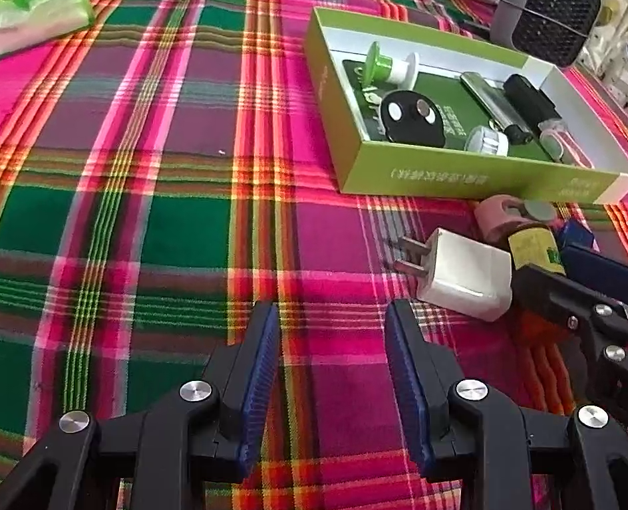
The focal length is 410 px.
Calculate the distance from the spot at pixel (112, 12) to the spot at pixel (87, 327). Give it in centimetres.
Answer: The spot at pixel (87, 327) lies at a distance from the spot at pixel (112, 12) of about 25.5 centimetres.
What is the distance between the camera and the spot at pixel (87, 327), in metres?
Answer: The z-distance from the camera to the spot at pixel (87, 327) is 0.137 metres.
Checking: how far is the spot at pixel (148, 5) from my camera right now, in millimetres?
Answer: The estimated depth of the spot at pixel (148, 5) from the camera is 267 millimetres.
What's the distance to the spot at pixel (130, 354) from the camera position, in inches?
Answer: Looking through the camera, the spot at pixel (130, 354) is about 5.4 inches away.
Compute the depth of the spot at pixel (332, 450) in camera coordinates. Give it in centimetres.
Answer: From the viewpoint of this photo, the spot at pixel (332, 450) is 13.4 centimetres away.
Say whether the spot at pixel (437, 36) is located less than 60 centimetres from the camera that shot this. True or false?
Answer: True.
